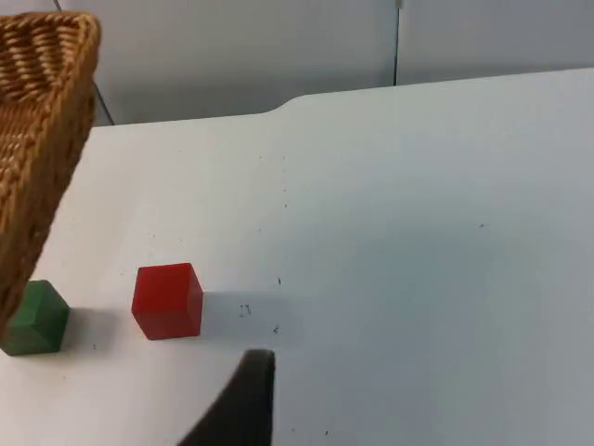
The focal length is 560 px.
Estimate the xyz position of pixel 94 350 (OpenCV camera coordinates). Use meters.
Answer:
(-0.189, 0.104, 0.533)

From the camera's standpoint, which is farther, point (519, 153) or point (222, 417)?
point (519, 153)

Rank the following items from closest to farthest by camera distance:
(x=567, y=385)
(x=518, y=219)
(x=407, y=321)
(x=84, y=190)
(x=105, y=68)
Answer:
(x=567, y=385)
(x=407, y=321)
(x=518, y=219)
(x=84, y=190)
(x=105, y=68)

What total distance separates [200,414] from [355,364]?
14.0 centimetres

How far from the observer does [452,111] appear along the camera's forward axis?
0.690 meters

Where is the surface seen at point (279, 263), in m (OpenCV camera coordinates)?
(-0.016, 0.025, 0.573)

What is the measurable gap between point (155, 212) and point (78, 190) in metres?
0.109

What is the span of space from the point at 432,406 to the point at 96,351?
306 mm

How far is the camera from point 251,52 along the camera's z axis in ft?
2.418

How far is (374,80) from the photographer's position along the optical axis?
30.37 inches

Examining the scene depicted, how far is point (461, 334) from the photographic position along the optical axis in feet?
1.649

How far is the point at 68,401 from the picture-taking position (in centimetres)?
50.3

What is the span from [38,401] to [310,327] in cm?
25.0

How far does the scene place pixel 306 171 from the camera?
653mm

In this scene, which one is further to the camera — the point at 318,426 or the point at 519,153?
the point at 519,153

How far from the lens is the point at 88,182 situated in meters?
0.680

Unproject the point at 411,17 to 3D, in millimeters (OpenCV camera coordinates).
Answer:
(141, -272, 698)

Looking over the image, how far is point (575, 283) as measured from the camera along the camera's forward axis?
523 millimetres

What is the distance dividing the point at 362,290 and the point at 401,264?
4.9 centimetres

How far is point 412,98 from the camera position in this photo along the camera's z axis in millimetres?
715

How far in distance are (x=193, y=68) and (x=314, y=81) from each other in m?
0.162

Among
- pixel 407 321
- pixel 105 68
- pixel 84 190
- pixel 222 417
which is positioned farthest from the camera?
pixel 105 68

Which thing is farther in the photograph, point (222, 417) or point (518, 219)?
point (518, 219)
